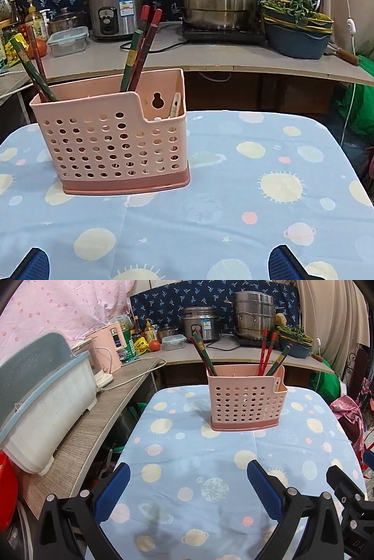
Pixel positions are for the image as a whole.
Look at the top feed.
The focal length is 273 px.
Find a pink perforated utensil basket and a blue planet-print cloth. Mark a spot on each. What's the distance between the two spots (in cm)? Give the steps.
Pink perforated utensil basket: at (114, 144), depth ≈ 32.1 cm
Blue planet-print cloth: at (202, 231), depth ≈ 30.8 cm
Gap across the image ≈ 14.5 cm
Depth gap = 32.1 − 30.8 = 1.3 cm
Total distance = √(gap across the image² + depth gap²) = √(14.5² + 1.3²) = 14.6 cm
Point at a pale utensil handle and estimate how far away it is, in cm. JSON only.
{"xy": [175, 107], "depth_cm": 34.4}
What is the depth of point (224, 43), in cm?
80.1
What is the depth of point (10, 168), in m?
0.445
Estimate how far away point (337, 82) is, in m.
0.767
